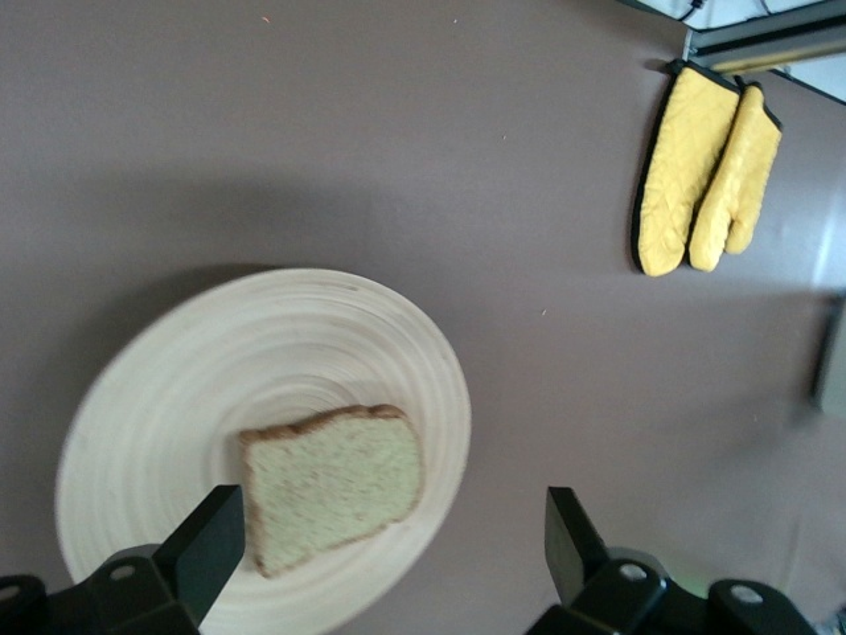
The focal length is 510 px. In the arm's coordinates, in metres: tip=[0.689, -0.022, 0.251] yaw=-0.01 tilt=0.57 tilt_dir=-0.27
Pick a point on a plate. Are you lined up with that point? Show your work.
Plate: pixel (274, 347)
Spot straight below the gripper: (240, 355)
Error right in the picture ~ 0.024 m
Error up in the picture ~ 0.001 m
Picture right, in the arm's axes = (cos(yaw), sin(yaw)) = (cos(-0.01), sin(-0.01)) = (1.000, -0.010)
Picture up, in the arm's axes = (-sin(yaw), cos(yaw)) = (0.010, 1.000)
Move = error right * picture right + error up * picture up = 0.024 * (1.000, -0.010) + 0.001 * (0.010, 1.000) = (0.024, 0.001) m
Goal = tip + move = (0.689, -0.022) + (0.024, 0.001) = (0.713, -0.021) m
Distance to move = sqrt(0.024**2 + 0.001**2) = 0.024 m
Lined up (within 0.02 m)? 0.024 >= 0.02, so no
